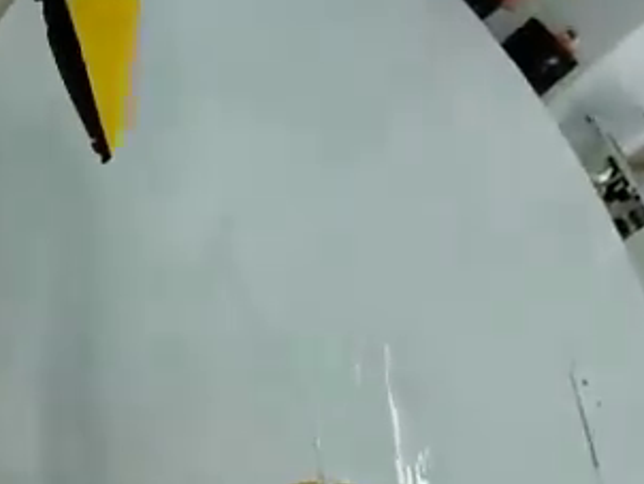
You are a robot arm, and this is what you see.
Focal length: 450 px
Which is the more distant of the table at pixel [171, 276] and point [88, 367]?
My answer is the table at pixel [171, 276].

What depth would a depth sensor at the camera report for point [156, 94]?
I'd say 29.3 centimetres.

ok so point [103, 310] and point [483, 107], which one is further away from the camera in this shot
That would be point [483, 107].

Point [88, 367] to the table at pixel [171, 276], how far?
Just about 6.8 centimetres.

the depth at point [11, 160]?
Maybe 20.1 centimetres.

Which lies at a shorter distance from the camera: point [333, 50] or point [399, 342]?
Pretty sure it's point [399, 342].

Taking depth into account, what's the distance between point [156, 94] and point [11, 160]?
Roughly 12.1 centimetres.

In the actual world, point [333, 50] is how far from point [399, 342]?
Close to 35.6 centimetres.

